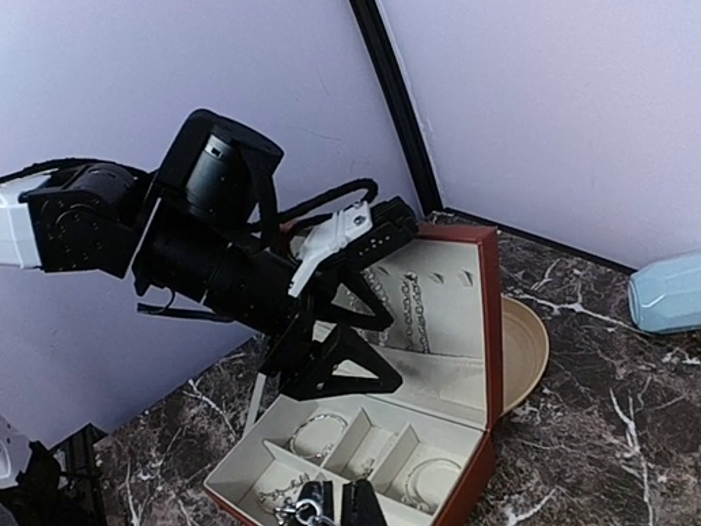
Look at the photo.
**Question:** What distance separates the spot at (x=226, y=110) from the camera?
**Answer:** From where the picture was taken, the spot at (x=226, y=110) is about 25.0 in away.

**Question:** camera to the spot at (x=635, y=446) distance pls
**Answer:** From the viewpoint of this photo, the spot at (x=635, y=446) is 13.8 in away.

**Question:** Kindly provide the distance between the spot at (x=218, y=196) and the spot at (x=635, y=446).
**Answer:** The straight-line distance between the spot at (x=218, y=196) and the spot at (x=635, y=446) is 16.1 in.

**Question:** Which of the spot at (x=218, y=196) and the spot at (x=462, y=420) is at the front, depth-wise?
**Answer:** The spot at (x=218, y=196) and the spot at (x=462, y=420) differ in depth, and the closer of them is the spot at (x=218, y=196).

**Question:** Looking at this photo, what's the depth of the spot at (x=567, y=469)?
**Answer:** The camera is separated from the spot at (x=567, y=469) by 14.3 in.

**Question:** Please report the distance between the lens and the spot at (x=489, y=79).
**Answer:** Looking through the camera, the spot at (x=489, y=79) is about 23.3 in away.

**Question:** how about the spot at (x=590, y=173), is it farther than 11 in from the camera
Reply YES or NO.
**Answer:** YES

